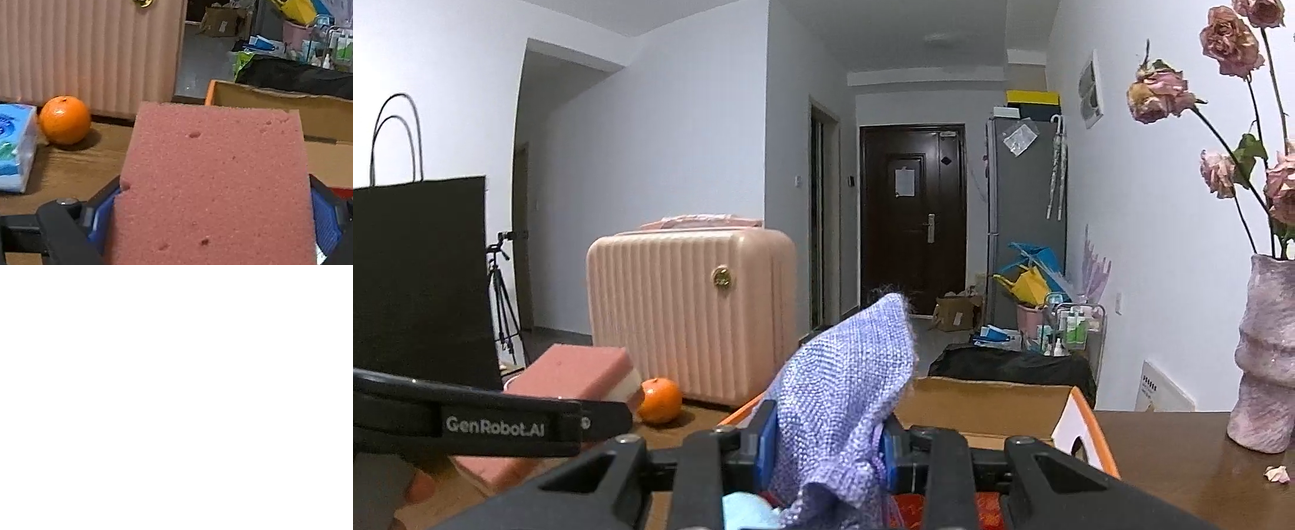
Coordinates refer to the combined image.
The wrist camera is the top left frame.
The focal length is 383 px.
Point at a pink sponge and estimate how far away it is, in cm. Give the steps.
Location: (213, 187)
Opposite edges: (114, 197), (311, 202)
Apparent span = √((311 - 114)² + (202 - 197)²) = 197 px
Real span ≈ 6.7 cm
Depth = focal length × real span / apparent span = 383 × 6.7 / 197 = 13.0 cm
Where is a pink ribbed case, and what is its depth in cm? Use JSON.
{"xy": [77, 18], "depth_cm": 45.5}
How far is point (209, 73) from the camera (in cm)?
320.1
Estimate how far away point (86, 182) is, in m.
0.381
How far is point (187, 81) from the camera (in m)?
3.002
